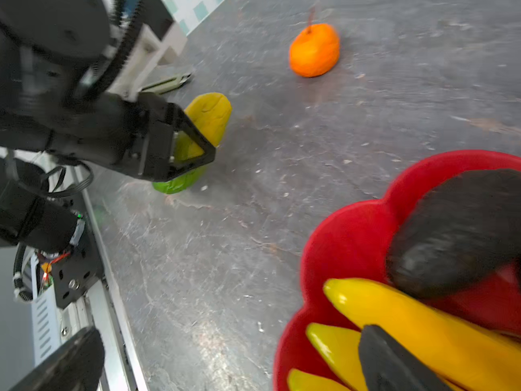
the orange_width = 5.8 centimetres.
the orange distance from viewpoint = 32.1 centimetres.
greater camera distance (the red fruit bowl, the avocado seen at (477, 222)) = The red fruit bowl.
